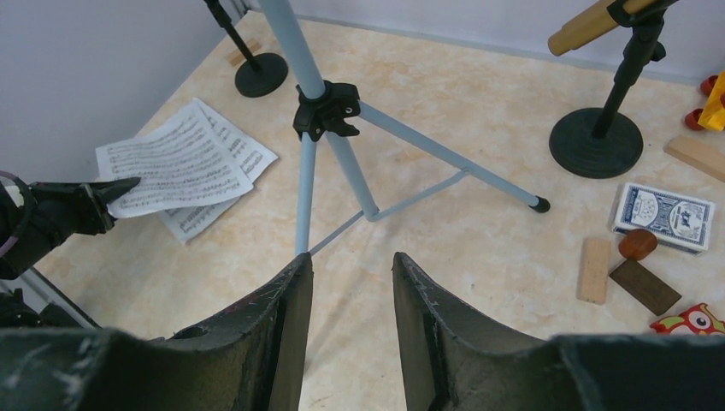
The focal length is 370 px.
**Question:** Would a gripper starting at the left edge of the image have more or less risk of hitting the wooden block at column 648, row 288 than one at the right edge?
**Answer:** less

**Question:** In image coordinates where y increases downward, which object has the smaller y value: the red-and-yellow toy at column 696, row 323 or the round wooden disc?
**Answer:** the round wooden disc

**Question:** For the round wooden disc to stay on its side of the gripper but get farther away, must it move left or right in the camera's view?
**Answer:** right

